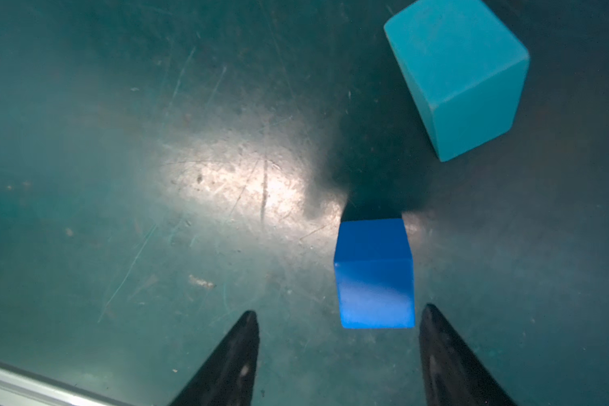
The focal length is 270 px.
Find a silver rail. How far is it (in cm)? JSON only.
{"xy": [27, 386], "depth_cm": 19.9}
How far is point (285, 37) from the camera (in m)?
0.11
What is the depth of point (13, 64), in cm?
12.4
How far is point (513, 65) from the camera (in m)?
0.08
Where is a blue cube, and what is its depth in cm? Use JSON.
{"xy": [376, 273], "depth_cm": 10.2}
